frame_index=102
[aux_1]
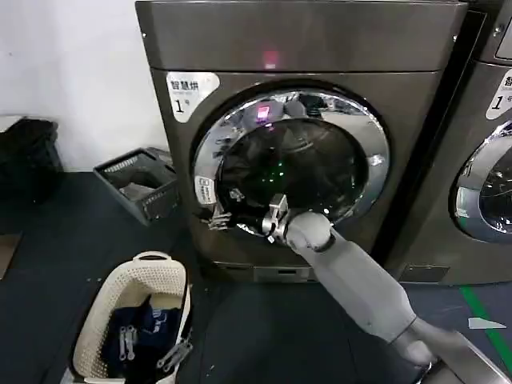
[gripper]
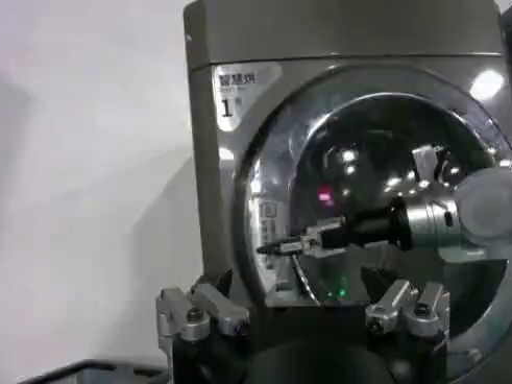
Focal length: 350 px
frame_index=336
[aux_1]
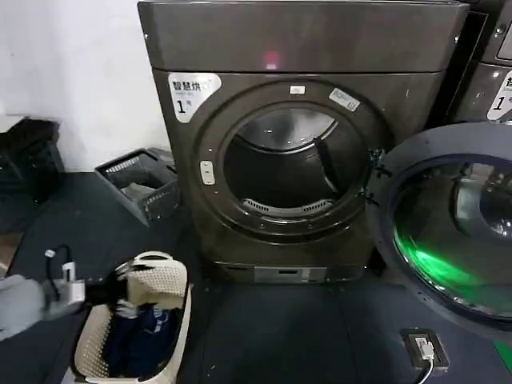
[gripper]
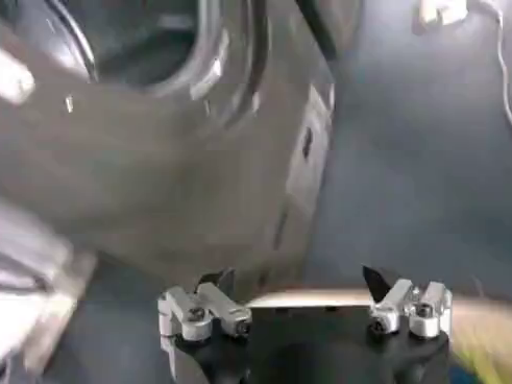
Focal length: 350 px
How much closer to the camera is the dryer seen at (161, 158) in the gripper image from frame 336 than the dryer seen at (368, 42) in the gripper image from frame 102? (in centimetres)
21.8 cm

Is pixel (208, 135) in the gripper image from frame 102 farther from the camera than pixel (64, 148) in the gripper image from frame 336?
yes

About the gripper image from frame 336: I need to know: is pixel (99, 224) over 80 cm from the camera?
no

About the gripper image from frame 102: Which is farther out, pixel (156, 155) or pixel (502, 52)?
pixel (156, 155)

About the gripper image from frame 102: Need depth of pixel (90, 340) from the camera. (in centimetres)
about 124.9 cm

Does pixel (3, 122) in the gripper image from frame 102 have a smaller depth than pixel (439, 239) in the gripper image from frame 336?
no

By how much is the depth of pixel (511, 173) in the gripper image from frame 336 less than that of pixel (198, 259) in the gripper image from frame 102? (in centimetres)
77.2 cm

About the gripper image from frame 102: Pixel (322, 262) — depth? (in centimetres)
about 58.9 cm

